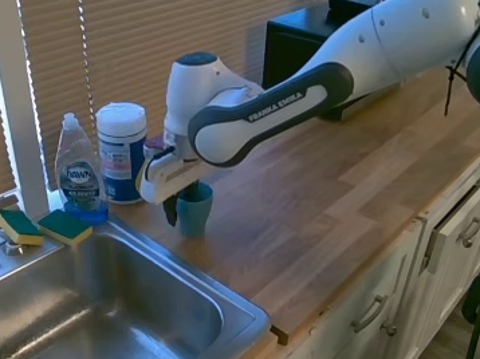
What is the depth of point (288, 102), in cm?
74.2
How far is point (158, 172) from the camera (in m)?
0.93
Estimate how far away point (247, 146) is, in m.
0.79
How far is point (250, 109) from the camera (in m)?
0.77
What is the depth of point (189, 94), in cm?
87.7
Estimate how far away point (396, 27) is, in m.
0.69
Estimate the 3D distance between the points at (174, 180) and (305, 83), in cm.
32.8
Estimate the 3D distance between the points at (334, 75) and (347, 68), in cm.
2.2
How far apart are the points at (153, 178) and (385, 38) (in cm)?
42.8
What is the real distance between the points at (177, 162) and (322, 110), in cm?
29.7
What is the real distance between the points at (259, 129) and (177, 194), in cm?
28.7
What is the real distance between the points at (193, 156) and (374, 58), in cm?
35.0
